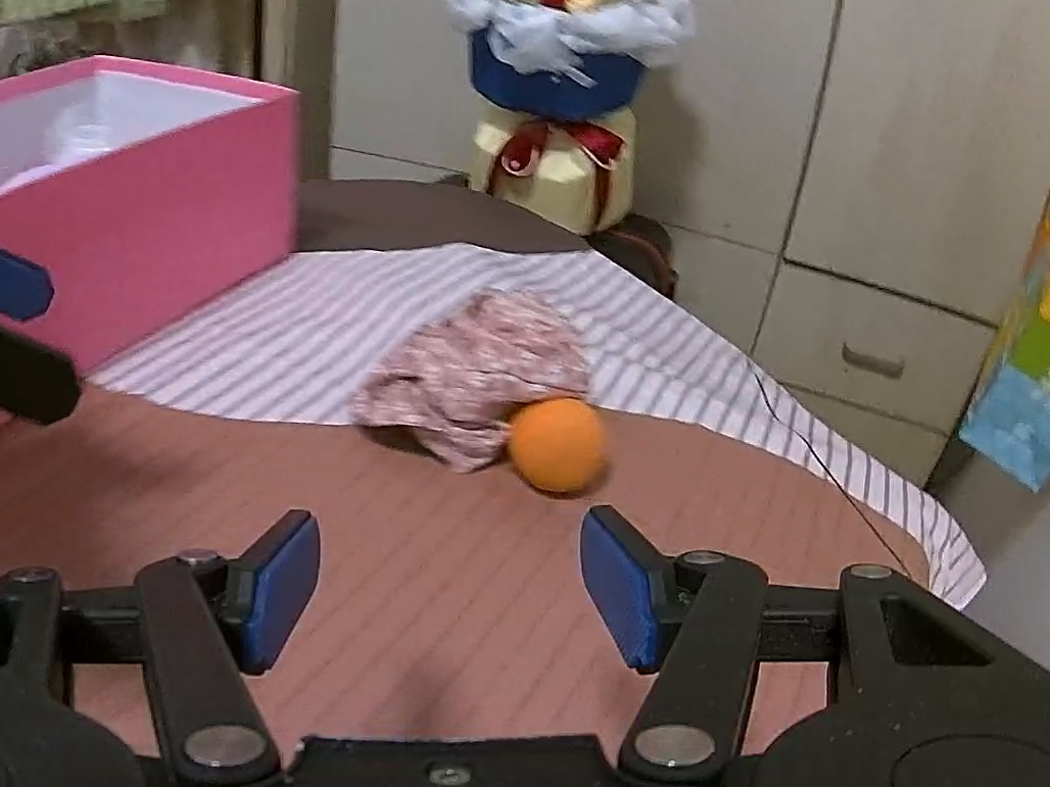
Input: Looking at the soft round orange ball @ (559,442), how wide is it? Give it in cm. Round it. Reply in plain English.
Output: The width across the soft round orange ball @ (559,442) works out to 4 cm.
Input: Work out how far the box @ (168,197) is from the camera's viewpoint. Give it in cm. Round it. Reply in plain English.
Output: Seen from the camera, the box @ (168,197) lies at a depth of 37 cm.
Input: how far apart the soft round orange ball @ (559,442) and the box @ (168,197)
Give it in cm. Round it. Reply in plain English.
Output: The 3D distance between the soft round orange ball @ (559,442) and the box @ (168,197) comes to 23 cm.
